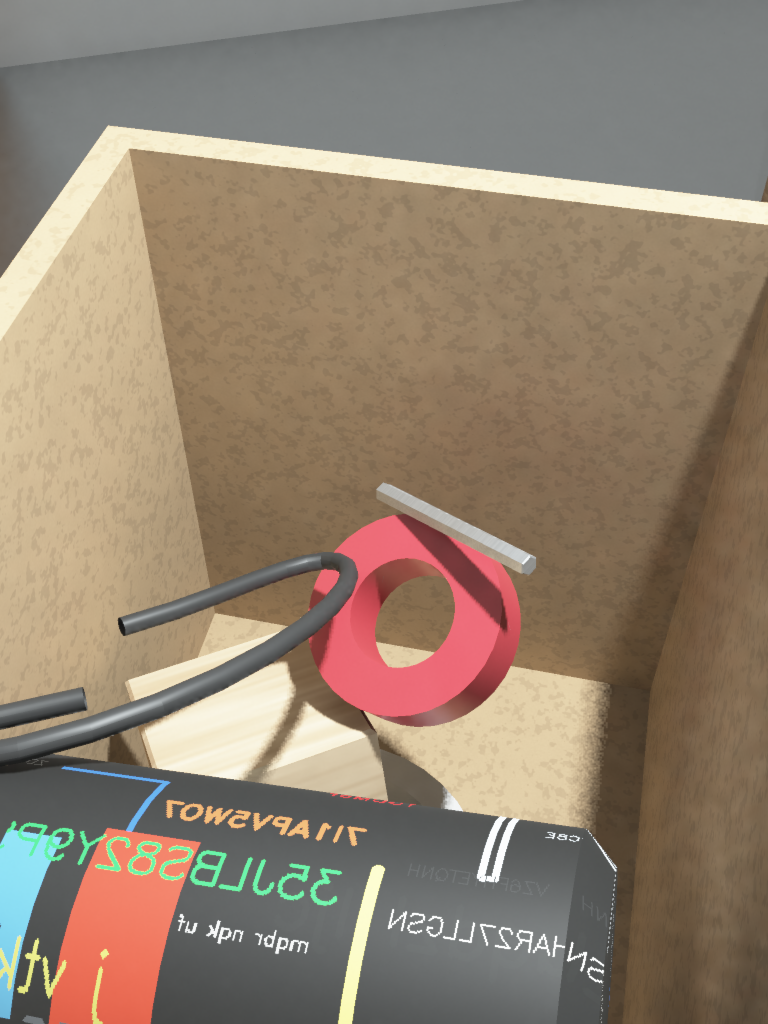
> I'd like the distance from the camera to the surface at (589,195). Use centimeters.
~31.5 cm
> How far away does the surface at (419,506) sit from the point where this was shot in centimeters?
~33.8 cm
> Which lies at the greater depth: the surface at (547,163) or the surface at (721,550)?
The surface at (547,163)
> How far is the surface at (536,809) from the surface at (547,163) in centimeters?
~203.0 cm
> Please tell me the depth of the surface at (420,246) as seen from the camera. Use centimeters.
~33.5 cm
> What depth would a depth sensor at the camera report for the surface at (536,809) in centimeters?
~43.4 cm
